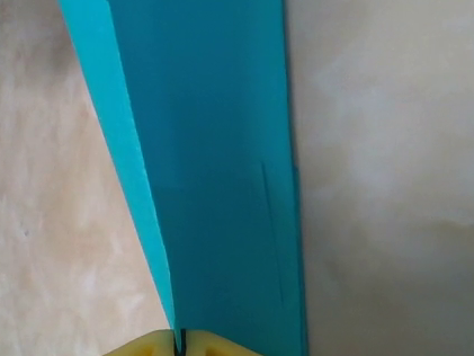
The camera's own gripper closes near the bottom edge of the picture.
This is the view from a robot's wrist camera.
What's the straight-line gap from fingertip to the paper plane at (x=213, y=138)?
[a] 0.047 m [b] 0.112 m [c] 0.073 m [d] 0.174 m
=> a
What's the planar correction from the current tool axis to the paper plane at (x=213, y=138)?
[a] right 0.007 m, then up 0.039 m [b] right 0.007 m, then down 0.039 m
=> a
